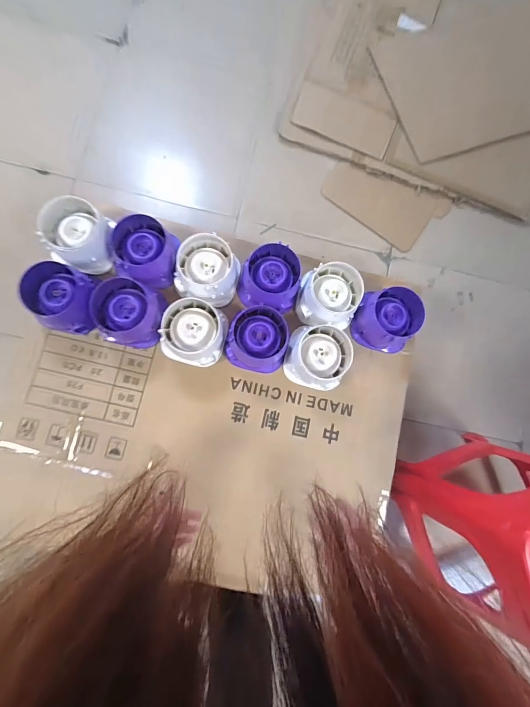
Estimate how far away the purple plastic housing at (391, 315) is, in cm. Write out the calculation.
Edges: (351, 321), (424, 321)
True size: about 16.5 cm
Size in pixels = 424 - 351 = 73 px
Focal length: about 350 px
Depth = focal length * true size / size in pixels = 350 * 16.5 / 73 = 79.1 cm
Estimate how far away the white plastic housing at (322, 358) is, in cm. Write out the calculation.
Edges: (284, 359), (353, 359)
True size: about 15.1 cm
Size in pixels = 353 - 284 = 69 px
Depth = focal length * true size / size in pixels = 350 * 15.1 / 69 = 76.6 cm
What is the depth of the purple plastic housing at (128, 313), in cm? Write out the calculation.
Edges: (89, 307), (166, 307)
True size: about 16.1 cm
Size in pixels = 166 - 89 = 77 px
Depth = focal length * true size / size in pixels = 350 * 16.1 / 77 = 73.2 cm
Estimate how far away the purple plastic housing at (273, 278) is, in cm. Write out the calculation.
Edges: (280, 243), (280, 313)
True size: about 15.8 cm
Size in pixels = 313 - 243 = 70 px
Depth = focal length * true size / size in pixels = 350 * 15.8 / 70 = 79.0 cm
